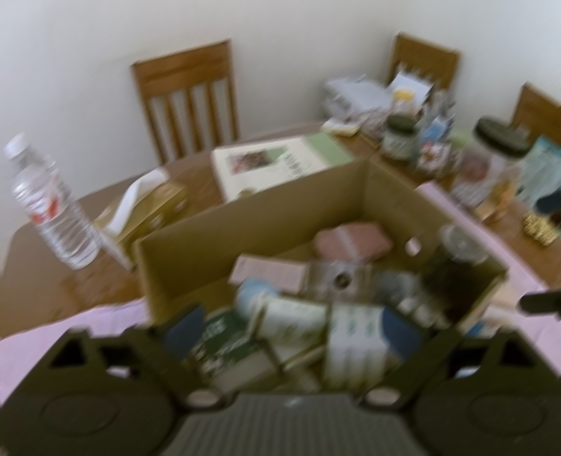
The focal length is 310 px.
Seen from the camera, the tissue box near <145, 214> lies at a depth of 384 mm.
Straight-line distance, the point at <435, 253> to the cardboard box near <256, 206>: 186 mm.
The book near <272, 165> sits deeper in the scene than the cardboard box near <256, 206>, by 189 mm.
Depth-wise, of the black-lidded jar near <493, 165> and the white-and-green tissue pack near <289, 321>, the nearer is the white-and-green tissue pack.
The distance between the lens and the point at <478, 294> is 254 mm.
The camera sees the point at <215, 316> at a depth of 283 mm.
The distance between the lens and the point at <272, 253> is 378 mm.
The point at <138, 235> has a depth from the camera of 377 mm.
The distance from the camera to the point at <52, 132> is 920 mm.
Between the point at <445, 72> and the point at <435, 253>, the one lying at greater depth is the point at <445, 72>.
